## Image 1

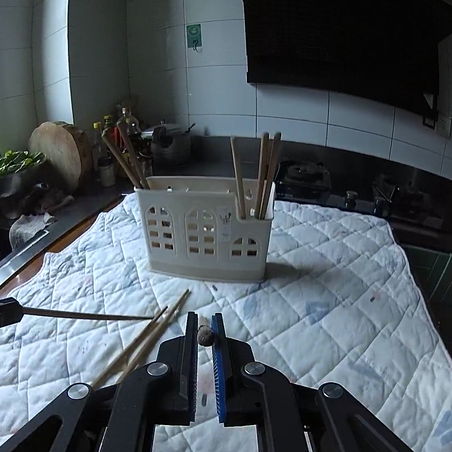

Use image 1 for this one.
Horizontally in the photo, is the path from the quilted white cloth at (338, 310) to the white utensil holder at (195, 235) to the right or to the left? left
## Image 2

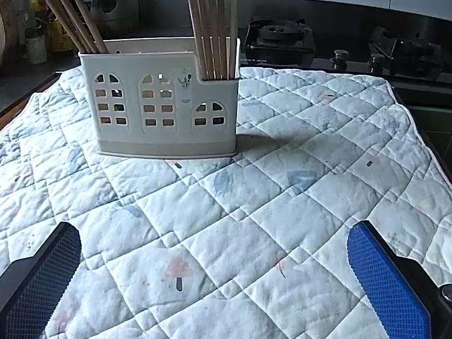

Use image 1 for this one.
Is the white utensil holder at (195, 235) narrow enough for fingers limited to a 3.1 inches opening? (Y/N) N
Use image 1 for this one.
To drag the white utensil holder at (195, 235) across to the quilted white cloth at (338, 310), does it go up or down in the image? down
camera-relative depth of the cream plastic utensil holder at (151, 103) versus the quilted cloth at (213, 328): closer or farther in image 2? farther
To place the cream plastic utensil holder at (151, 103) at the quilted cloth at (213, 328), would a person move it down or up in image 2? down
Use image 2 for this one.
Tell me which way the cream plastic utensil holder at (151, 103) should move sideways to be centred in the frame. right
